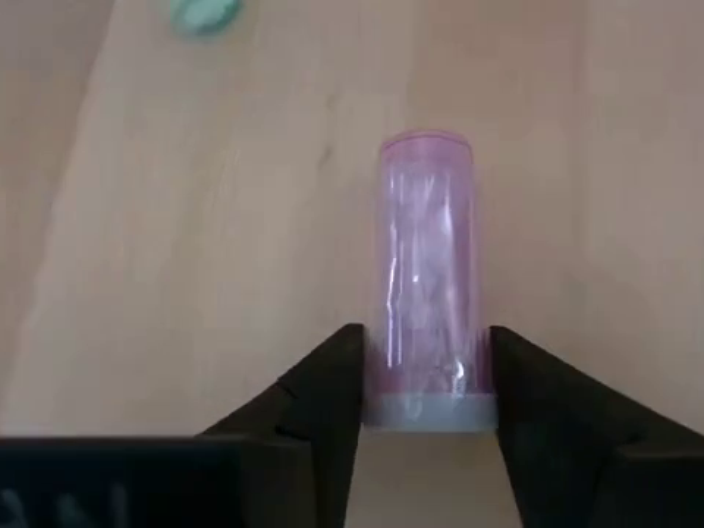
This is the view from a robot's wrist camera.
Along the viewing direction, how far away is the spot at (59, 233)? Approximately 0.130 m.
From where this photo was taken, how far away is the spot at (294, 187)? Roughly 0.123 m from the viewpoint.
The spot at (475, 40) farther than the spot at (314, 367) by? 0.044 m more distance.
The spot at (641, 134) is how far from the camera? The depth is 0.112 m.
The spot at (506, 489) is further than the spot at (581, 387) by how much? About 0.028 m further away.
